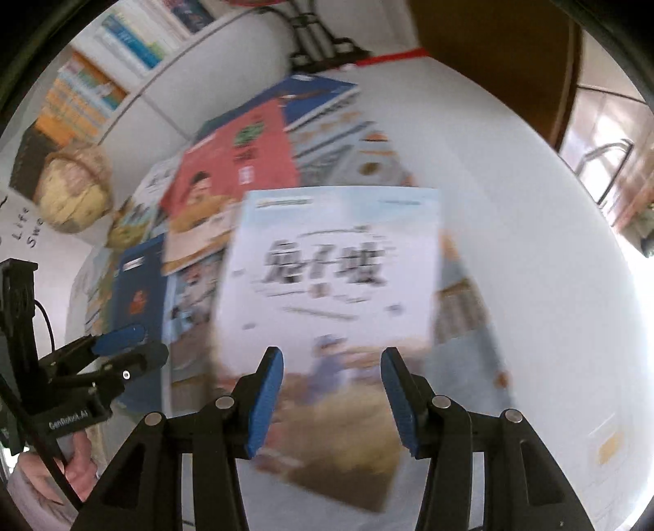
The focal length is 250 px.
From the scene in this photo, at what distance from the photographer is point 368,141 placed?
205mm

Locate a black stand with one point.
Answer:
(319, 36)

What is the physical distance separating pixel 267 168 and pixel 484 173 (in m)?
0.193

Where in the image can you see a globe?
[74, 196]

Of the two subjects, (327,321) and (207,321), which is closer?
(327,321)

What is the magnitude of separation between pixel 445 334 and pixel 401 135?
0.177m

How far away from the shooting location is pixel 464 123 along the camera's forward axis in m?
0.175

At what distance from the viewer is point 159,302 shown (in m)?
0.232

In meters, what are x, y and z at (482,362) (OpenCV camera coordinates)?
(0.088, 0.042, 0.122)

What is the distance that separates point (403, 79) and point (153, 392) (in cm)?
46.8

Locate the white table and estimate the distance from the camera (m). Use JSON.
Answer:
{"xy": [519, 252], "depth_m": 0.130}

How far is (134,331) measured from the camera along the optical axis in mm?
177

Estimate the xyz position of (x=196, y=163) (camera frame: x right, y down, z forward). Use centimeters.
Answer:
(-17.6, -16.6, 26.8)

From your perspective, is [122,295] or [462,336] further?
[122,295]

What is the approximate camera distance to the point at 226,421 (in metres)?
0.067

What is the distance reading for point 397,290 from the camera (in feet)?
0.503

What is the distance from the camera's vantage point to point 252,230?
19.5 centimetres

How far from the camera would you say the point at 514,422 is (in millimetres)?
57

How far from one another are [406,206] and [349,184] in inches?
2.16

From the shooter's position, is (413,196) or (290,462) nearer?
(290,462)
